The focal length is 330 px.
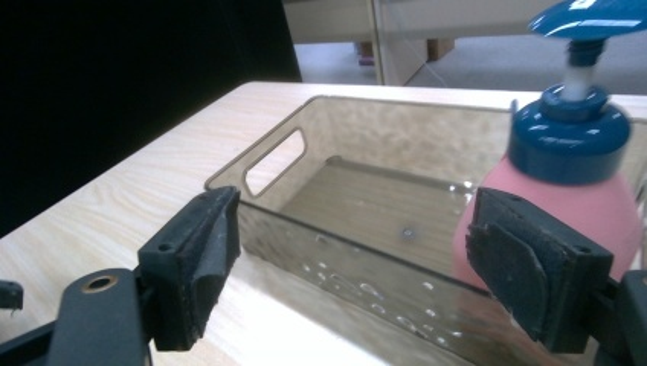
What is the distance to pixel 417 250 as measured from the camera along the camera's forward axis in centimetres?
25.6

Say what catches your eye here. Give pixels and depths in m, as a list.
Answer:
- blue pump [588,20]: 0.092 m
- cut-out handle [276,162]: 0.405 m

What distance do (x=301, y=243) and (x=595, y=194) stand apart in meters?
0.150

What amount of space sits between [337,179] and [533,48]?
223.1 centimetres

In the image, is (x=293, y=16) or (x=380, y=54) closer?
(x=380, y=54)

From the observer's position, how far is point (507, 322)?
0.145 meters

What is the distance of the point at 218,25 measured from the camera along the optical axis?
4.316ft

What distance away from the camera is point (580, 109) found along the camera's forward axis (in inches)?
4.37

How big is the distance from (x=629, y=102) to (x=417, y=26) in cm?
141.1

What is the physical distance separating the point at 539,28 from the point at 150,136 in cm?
124.2

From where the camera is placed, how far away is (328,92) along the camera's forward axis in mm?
536

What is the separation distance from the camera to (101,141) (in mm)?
996

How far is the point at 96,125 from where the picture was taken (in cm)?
97.8

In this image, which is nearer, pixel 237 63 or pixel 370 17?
pixel 237 63

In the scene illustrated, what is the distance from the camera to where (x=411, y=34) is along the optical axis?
1610 mm

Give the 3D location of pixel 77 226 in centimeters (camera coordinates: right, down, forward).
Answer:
(-29.8, 5.3, 39.8)

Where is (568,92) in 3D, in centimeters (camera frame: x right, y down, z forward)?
(8.4, -3.1, 11.3)

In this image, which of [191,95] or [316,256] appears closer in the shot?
[316,256]
